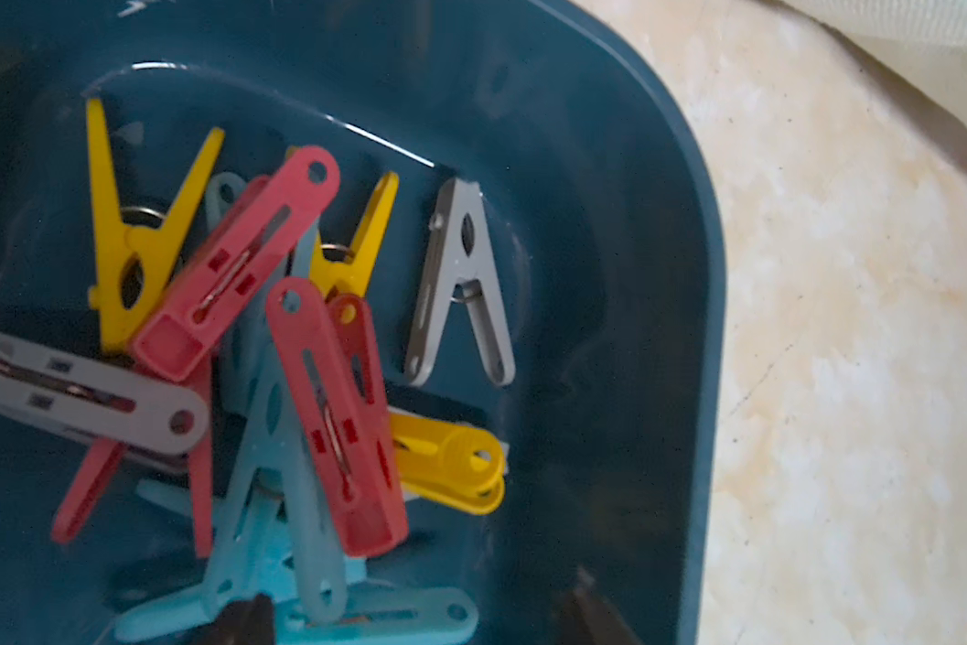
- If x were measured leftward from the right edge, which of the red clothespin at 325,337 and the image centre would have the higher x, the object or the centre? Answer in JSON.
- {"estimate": "the object"}
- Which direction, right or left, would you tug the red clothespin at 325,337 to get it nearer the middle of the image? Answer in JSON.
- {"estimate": "right"}
